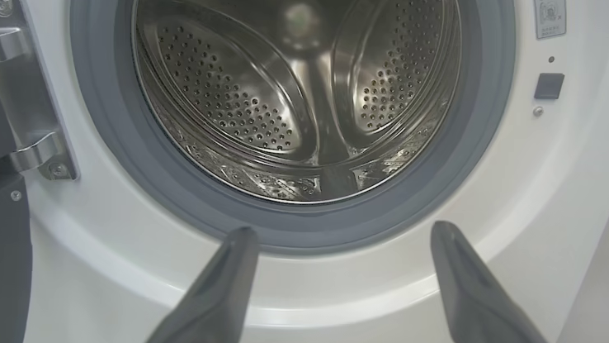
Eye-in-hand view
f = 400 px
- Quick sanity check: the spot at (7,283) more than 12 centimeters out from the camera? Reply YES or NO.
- YES
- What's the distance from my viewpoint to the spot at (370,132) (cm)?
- 70.1 centimeters
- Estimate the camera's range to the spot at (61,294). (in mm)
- 386 millimeters
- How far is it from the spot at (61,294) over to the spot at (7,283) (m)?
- 0.101 meters
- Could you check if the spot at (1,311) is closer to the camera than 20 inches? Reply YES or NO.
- YES
